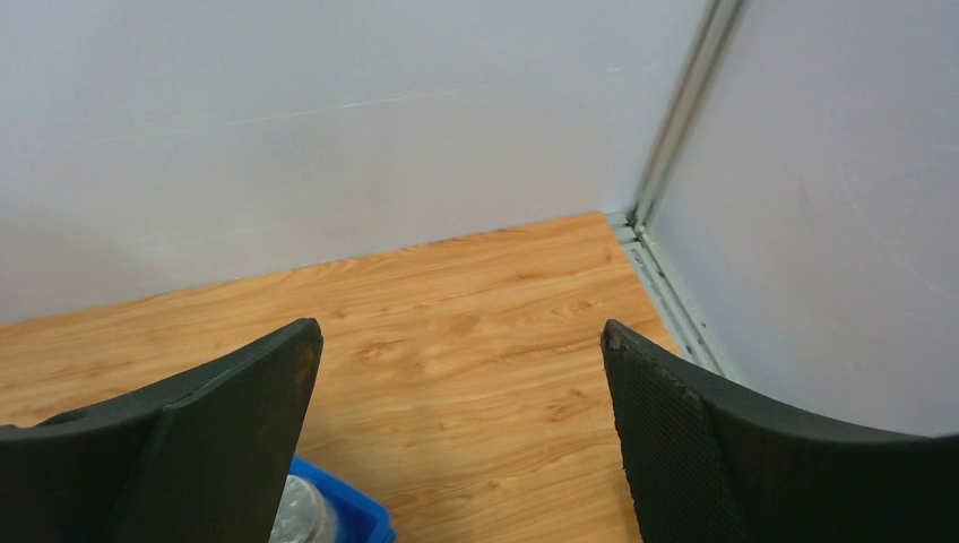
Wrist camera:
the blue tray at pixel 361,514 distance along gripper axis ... 0.025 m.
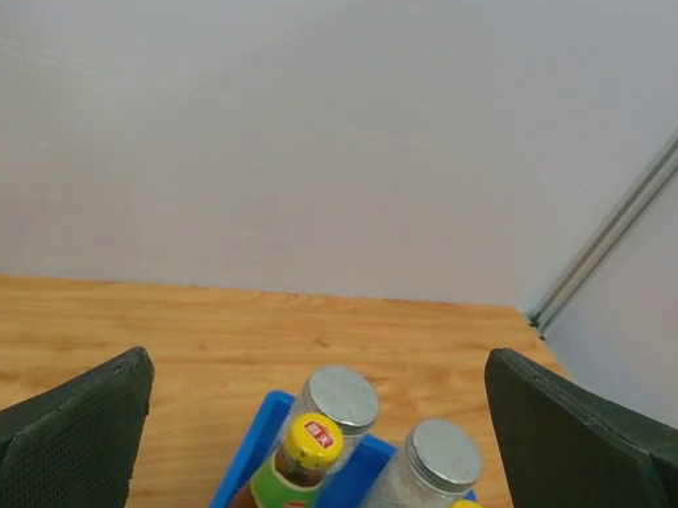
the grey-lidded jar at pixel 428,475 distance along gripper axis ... 0.071 m.
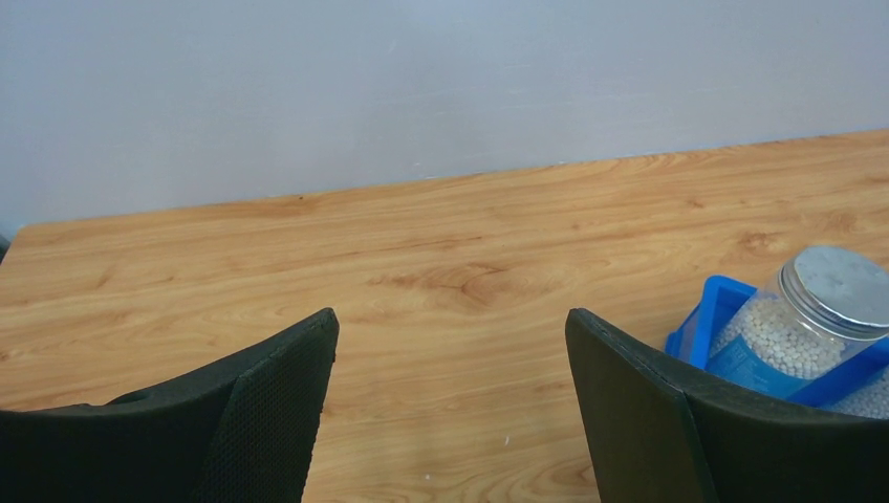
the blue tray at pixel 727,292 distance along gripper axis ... 0.114 m.
